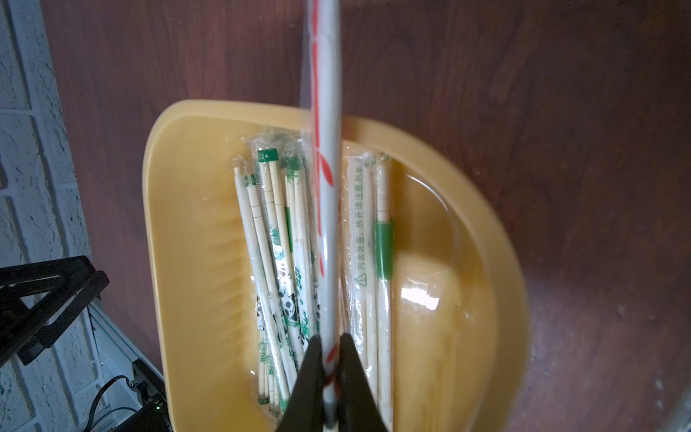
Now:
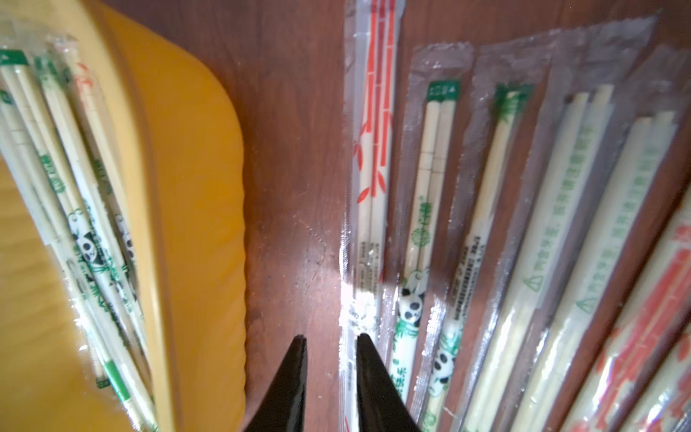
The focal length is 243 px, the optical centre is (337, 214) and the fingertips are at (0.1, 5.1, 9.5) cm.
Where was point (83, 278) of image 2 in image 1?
[282, 330]
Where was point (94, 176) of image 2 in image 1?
[307, 253]
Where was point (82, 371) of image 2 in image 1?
[249, 385]
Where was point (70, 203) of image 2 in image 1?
[284, 269]
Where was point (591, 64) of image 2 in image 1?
out of view
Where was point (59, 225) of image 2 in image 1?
[271, 284]
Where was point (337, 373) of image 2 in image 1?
out of view
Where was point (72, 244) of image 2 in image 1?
[278, 301]
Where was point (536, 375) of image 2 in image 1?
out of view
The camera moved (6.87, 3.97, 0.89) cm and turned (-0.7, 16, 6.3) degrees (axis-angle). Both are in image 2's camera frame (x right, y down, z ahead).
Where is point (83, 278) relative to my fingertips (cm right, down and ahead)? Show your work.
Same point in image 1: (282, 330)
Lens distortion: small
Without the rotation = (282, 330) rotated by (0.7, -16, -6.3) degrees = (219, 348)
Shift in x = 219 - 83 = 136 px
Pixels from centre = 219 - 337 = -118 px
Depth = (focal length · move right - pixels from centre · move ahead) / shift = (243 · 6.87 - (-118) · 0.89) / 136 = (1669.41 - (-105.02)) / 136 = 1774.43 / 136 = 13.0 cm
Right of the camera ≈ -13.7 cm
Down from the camera ≈ 3.3 cm
Offset = (right, down, depth) - fingertips = (-13.7, 3.3, 13.0) - (0.1, 5.1, 9.5) = (-13.8, -1.8, 3.5) cm
Between the fingers? no
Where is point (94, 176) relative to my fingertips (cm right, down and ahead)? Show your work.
Same point in image 1: (307, 253)
Lens distortion: small
Without the rotation = (307, 253) rotated by (0.7, -16, -6.3) degrees = (239, 260)
Shift in x = 239 - 94 = 145 px
Pixels from centre = 239 - 337 = -98 px
Depth = (focal length · move right - pixels from centre · move ahead) / shift = (243 · 6.87 - (-98) · 0.89) / 145 = (1669.41 - (-87.22)) / 145 = 1756.63 / 145 = 12.1 cm
Right of the camera ≈ -12.2 cm
Down from the camera ≈ -1.7 cm
Offset = (right, down, depth) - fingertips = (-12.2, -1.7, 12.1) - (0.1, 5.1, 9.5) = (-12.3, -6.8, 2.6) cm
Between the fingers? no
